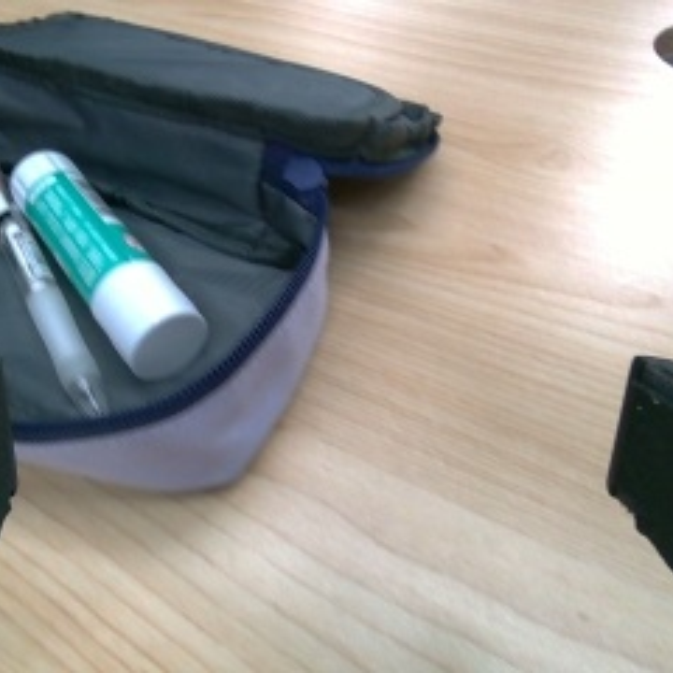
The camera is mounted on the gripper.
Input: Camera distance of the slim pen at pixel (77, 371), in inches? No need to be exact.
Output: 7 inches
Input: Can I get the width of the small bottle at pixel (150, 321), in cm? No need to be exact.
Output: 2 centimeters
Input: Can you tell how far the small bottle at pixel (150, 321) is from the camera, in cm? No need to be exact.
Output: 17 centimeters
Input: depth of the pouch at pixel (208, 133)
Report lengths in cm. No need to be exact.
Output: 19 centimeters
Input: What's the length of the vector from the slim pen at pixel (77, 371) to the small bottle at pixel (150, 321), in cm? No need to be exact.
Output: 3 centimeters
